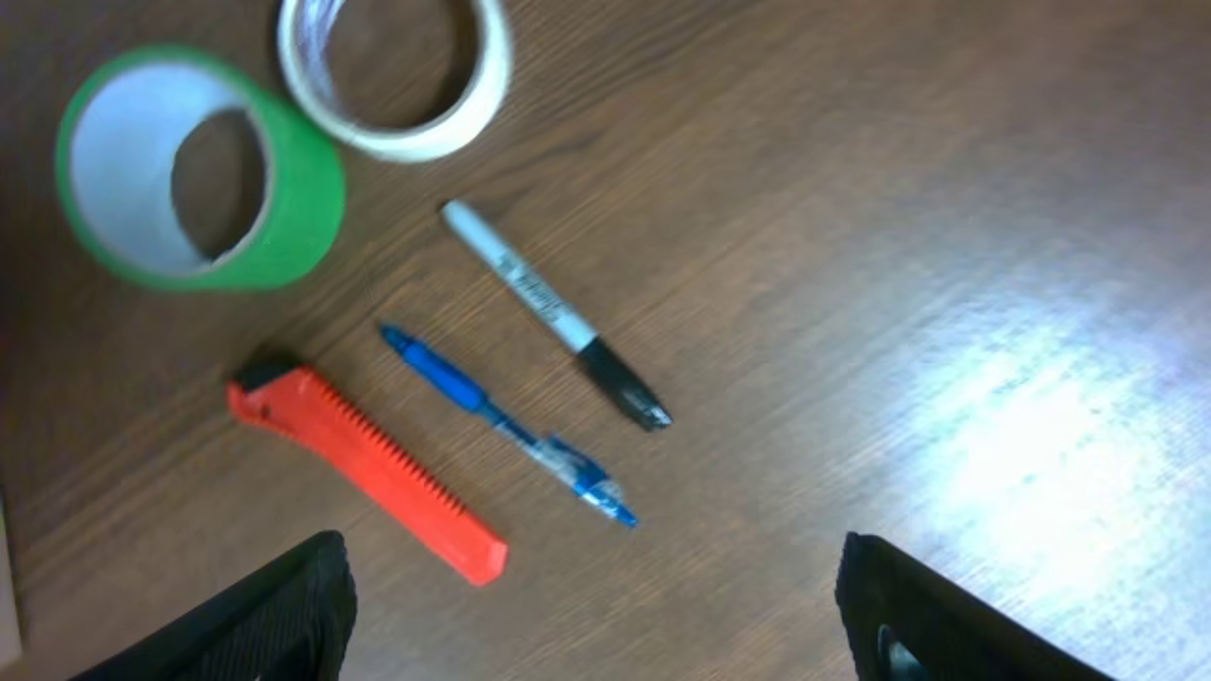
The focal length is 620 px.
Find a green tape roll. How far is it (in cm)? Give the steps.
Location: (165, 86)
Opposite edges: (199, 52), (199, 288)
Size in the image = 288 - 52 = 236 px
Actual size ≈ 8.7 cm
Distance from the camera = focal length · actual size / size in the image = 620 · 8.7 / 236 = 22.9 cm
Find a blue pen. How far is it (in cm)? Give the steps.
Location: (553, 453)
Opposite edges: (383, 325), (633, 515)
Size in the image = √((633 - 383)² + (515 - 325)²) = 314 px
Actual size ≈ 14.2 cm
Distance from the camera = focal length · actual size / size in the image = 620 · 14.2 / 314 = 28.0 cm
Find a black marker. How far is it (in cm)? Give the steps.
Location: (612, 375)
Opposite edges: (449, 204), (662, 427)
Size in the image = √((662 - 449)² + (427 - 204)²) = 308 px
Actual size ≈ 13.4 cm
Distance from the camera = focal length · actual size / size in the image = 620 · 13.4 / 308 = 27.0 cm
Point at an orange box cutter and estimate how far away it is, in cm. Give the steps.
Location: (284, 398)
Opposite edges: (242, 371), (505, 556)
Size in the image = √((505 - 242)² + (556 - 371)²) = 322 px
Actual size ≈ 14.7 cm
Distance from the camera = focal length · actual size / size in the image = 620 · 14.7 / 322 = 28.3 cm
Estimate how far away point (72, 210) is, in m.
0.231
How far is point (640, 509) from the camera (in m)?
0.281
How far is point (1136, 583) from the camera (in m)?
0.273
